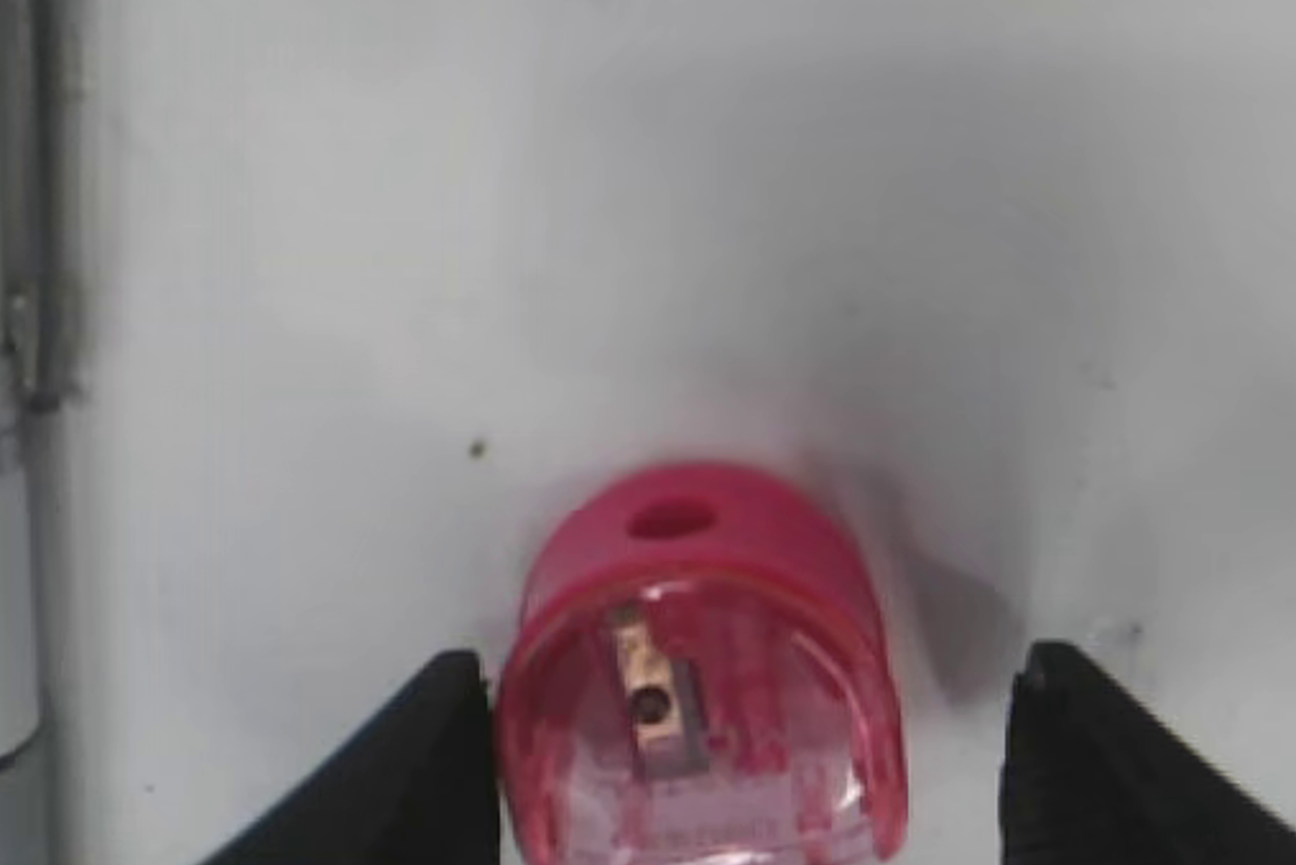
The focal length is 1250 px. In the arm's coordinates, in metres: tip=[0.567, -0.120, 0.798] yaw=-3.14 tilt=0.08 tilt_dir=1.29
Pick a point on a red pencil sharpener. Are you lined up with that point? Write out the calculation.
Red pencil sharpener: at (702, 713)
Spot straight below the gripper: (742, 683)
Gap right in the image ≈ -0.003 m
Gap up in the image ≈ 0.007 m (measured parallel to the ground, though from here the point appears below the landing spot)
Image right, in the arm's axes = (cos(yaw), sin(yaw)) = (cos(-3.14), sin(-3.14)) = (-1.000, -0.002)
Image up, in the arm's axes = (-sin(yaw), cos(yaw)) = (0.002, -1.000)
Move = gap right × image right + gap up × image up = -0.003 × (-1.000, -0.002) + 0.007 × (0.002, -1.000) = (0.003, -0.007) m
Goal = tip + move = (0.567, -0.120) + (0.003, -0.007) = (0.570, -0.127) m
Length of the move = √(0.003² + (-0.007)²) = 0.008 m
Lined up (within 0.02 m)? 0.008 < 0.02, so yes
